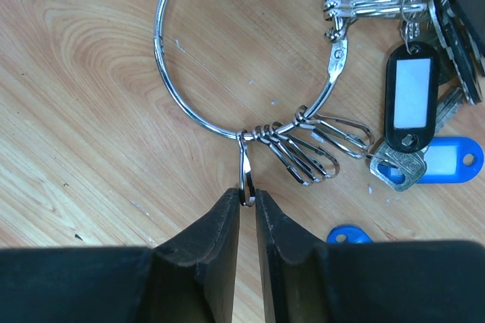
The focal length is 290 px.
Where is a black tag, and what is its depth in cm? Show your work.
Position in the image: (412, 70)
Edge pixels: (409, 152), (414, 42)
Size in the image = √((414 − 409)² + (152 − 42)²) = 110 px
Actual size ≈ 4.9 cm
Depth = focal length × actual size / size in the image = 290 × 4.9 / 110 = 12.9 cm
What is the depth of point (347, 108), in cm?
13.8
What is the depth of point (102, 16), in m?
0.139
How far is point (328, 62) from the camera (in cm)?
13.4
